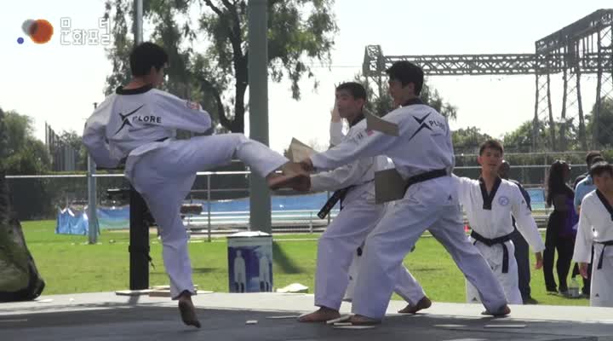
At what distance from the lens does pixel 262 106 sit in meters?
14.8

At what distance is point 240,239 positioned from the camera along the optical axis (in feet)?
45.8

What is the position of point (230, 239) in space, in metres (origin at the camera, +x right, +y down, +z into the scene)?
(-0.79, 0.71, 13.99)

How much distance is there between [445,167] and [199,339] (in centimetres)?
230

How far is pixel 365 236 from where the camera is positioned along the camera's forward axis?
10039 millimetres

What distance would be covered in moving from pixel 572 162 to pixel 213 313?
50327mm

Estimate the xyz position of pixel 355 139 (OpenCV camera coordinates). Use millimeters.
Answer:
(334, -212, 9148)

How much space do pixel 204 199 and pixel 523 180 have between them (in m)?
12.8

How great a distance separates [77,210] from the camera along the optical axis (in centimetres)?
4262

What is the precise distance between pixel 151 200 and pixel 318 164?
1176 mm

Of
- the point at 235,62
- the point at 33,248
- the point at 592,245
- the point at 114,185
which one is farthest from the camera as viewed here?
the point at 235,62

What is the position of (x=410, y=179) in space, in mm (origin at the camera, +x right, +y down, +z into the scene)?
(727, 62, 9352)

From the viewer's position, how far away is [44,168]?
67.4 metres

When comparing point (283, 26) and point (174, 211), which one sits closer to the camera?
point (174, 211)

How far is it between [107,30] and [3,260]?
2832 centimetres

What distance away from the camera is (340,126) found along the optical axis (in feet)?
36.0

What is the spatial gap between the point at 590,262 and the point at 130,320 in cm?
484

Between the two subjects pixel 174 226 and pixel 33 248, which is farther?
pixel 33 248

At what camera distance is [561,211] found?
18.7 metres

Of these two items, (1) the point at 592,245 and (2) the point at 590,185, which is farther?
(2) the point at 590,185

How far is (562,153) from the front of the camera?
5222cm

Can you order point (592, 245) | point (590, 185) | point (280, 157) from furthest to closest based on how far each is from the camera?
point (590, 185)
point (592, 245)
point (280, 157)

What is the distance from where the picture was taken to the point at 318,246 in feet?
32.6
